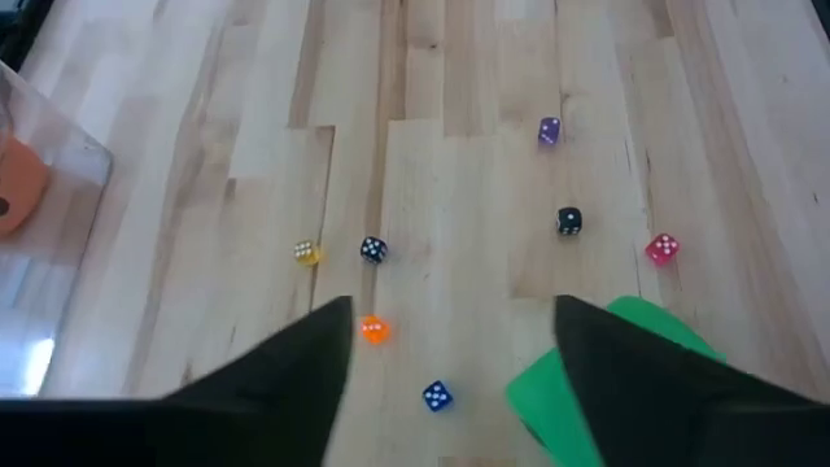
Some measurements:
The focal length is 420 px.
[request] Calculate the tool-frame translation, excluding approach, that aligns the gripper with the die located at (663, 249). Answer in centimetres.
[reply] right 13.4 centimeters, then down 3.6 centimeters
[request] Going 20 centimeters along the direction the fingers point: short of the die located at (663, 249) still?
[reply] no
